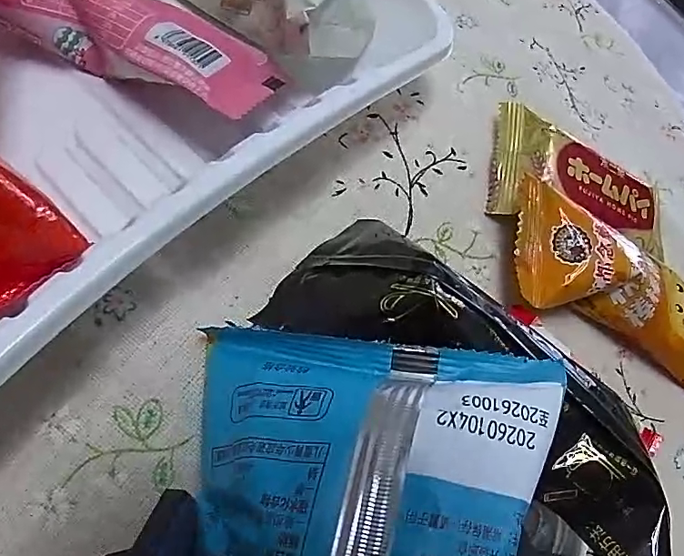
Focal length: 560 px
- Between the black packet at (585, 468) and the white tray at (204, 192), what's the distance? Measure in inches. Answer in JSON.
- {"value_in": 4.2}
- For the log: distance between the light blue packet at (358, 505) and the spot at (439, 498)? Measure in inches. Answer in JSON.
- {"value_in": 0.5}
- At what distance from the camera does the spot at (348, 416) appear? Measure in inches. Answer in JSON.
- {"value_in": 3.9}
- The light blue packet at (358, 505) and the black packet at (585, 468): which of them is farther from the lens? Answer in JSON.
- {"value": "black packet"}
- the camera and the white tray at (204, 192) more than 10 in apart? Answer in JSON.
- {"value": false}
- Estimate the true distance between the spot at (526, 127) and the spot at (155, 279). Measure in inches. Answer in JSON.
- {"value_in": 5.5}
- Which one is closer to the lens, the spot at (439, 498) or the spot at (253, 287), in this image? Answer in JSON.
- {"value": "spot at (439, 498)"}
